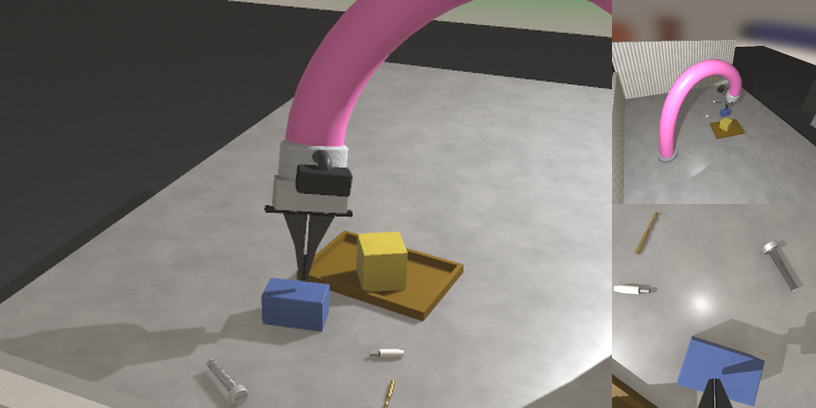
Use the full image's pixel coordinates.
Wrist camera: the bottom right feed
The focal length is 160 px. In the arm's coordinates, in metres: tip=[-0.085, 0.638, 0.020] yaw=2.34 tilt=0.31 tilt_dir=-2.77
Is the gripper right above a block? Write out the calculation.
Block: pixel (722, 366)
Where the gripper would land: (712, 377)
Offset right in the image ≈ 0.009 m
Offset up in the image ≈ 0.008 m
Image right, in the arm's axes = (cos(yaw), sin(yaw)) = (cos(2.34), sin(2.34)) = (-0.696, 0.718)
Image up, in the arm's axes = (-sin(yaw), cos(yaw)) = (-0.718, -0.696)
Move = offset right · image right + offset up · image up = 0.009 · (-0.696, 0.718) + 0.008 · (-0.718, -0.696) = (-0.012, 0.001) m
Target = tip + move = (-0.085, 0.638) + (-0.012, 0.001) = (-0.097, 0.639) m
Length of the move = √((-0.012)² + 0.001²) = 0.012 m
Lined up (within 0.02 m)? 0.012 < 0.02, so yes
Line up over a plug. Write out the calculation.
Plug: pixel (631, 289)
Where the gripper would land: (712, 377)
Offset right in the image ≈ -0.081 m
Offset up in the image ≈ 0.084 m
Image right, in the arm's axes = (cos(yaw), sin(yaw)) = (cos(2.34), sin(2.34)) = (-0.696, 0.718)
Image up, in the arm's axes = (-sin(yaw), cos(yaw)) = (-0.718, -0.696)
Move = offset right · image right + offset up · image up = -0.081 · (-0.696, 0.718) + 0.084 · (-0.718, -0.696) = (-0.004, -0.117) m
Target = tip + move = (-0.085, 0.638) + (-0.004, -0.117) = (-0.089, 0.521) m
Length of the move = √((-0.004)² + (-0.117)²) = 0.117 m
Lined up before the move (within 0.02 m)? 0.117 ≥ 0.02, so no
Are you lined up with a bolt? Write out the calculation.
Bolt: pixel (779, 263)
Where the gripper would land: (712, 377)
Offset right in the image ≈ 0.087 m
Offset up in the image ≈ 0.116 m
Image right, in the arm's axes = (cos(yaw), sin(yaw)) = (cos(2.34), sin(2.34)) = (-0.696, 0.718)
Image up, in the arm's axes = (-sin(yaw), cos(yaw)) = (-0.718, -0.696)
Move = offset right · image right + offset up · image up = 0.087 · (-0.696, 0.718) + 0.116 · (-0.718, -0.696) = (-0.144, -0.018) m
Target = tip + move = (-0.085, 0.638) + (-0.144, -0.018) = (-0.229, 0.620) m
Length of the move = √((-0.144)² + (-0.018)²) = 0.145 m
Lined up (within 0.02 m)? 0.145 ≥ 0.02, so no
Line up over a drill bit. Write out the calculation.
Drill bit: pixel (645, 234)
Where the gripper would land: (712, 377)
Offset right in the image ≈ -0.068 m
Offset up in the image ≈ 0.150 m
Image right, in the arm's axes = (cos(yaw), sin(yaw)) = (cos(2.34), sin(2.34)) = (-0.696, 0.718)
Image up, in the arm's axes = (-sin(yaw), cos(yaw)) = (-0.718, -0.696)
Move = offset right · image right + offset up · image up = -0.068 · (-0.696, 0.718) + 0.150 · (-0.718, -0.696) = (-0.060, -0.153) m
Target = tip + move = (-0.085, 0.638) + (-0.060, -0.153) = (-0.145, 0.485) m
Length of the move = √((-0.060)² + (-0.153)²) = 0.164 m
Lined up before the move (within 0.02 m)? 0.164 ≥ 0.02, so no
